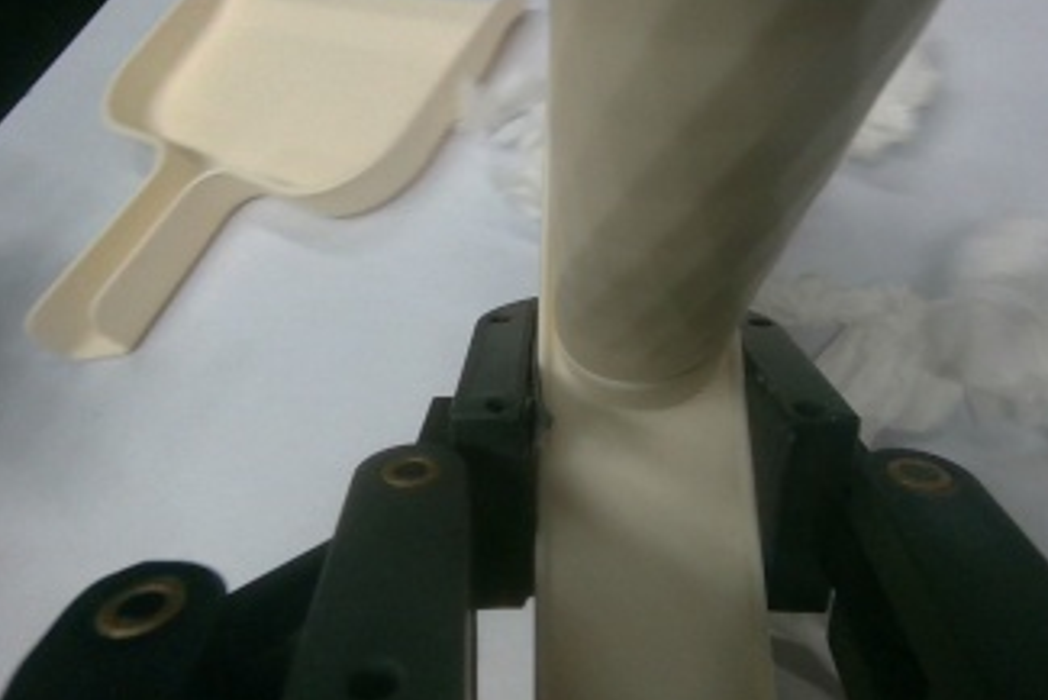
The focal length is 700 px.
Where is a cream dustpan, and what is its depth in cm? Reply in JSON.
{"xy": [285, 88], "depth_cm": 28.0}
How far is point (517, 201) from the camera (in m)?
0.214
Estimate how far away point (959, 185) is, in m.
0.168
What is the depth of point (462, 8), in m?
0.259
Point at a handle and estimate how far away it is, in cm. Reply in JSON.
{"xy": [95, 311], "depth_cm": 23.0}
